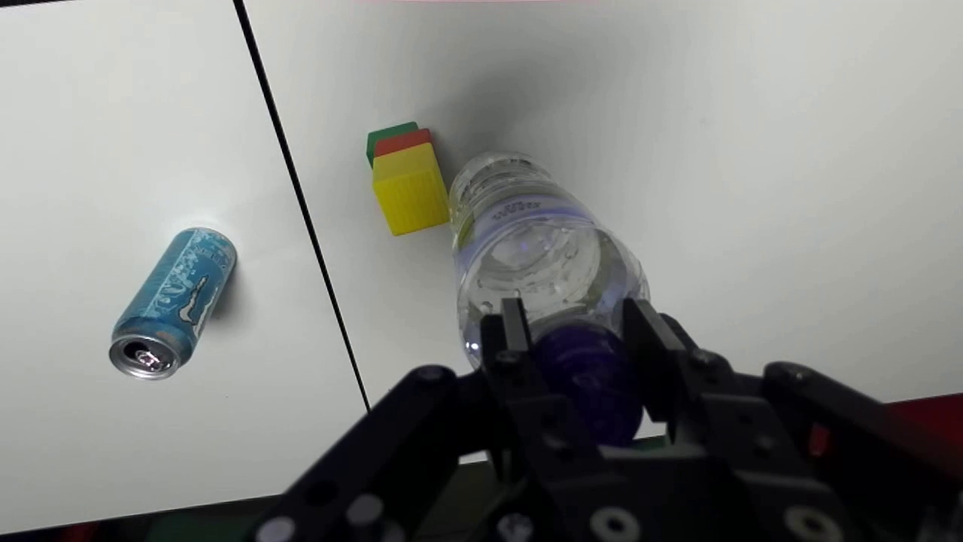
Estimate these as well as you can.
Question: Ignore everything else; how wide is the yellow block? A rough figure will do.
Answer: Probably around 5 cm.

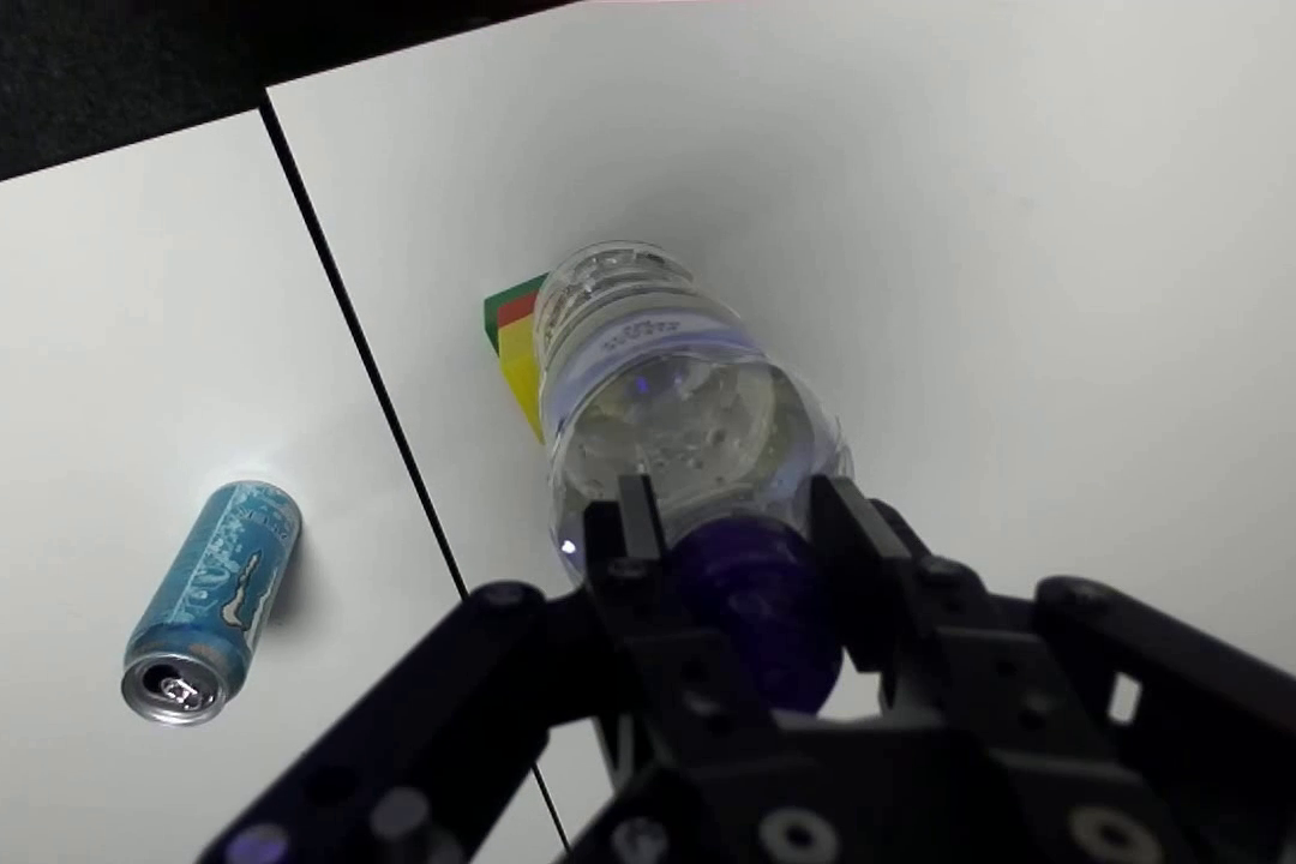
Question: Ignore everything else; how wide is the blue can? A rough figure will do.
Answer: Probably around 6 cm.

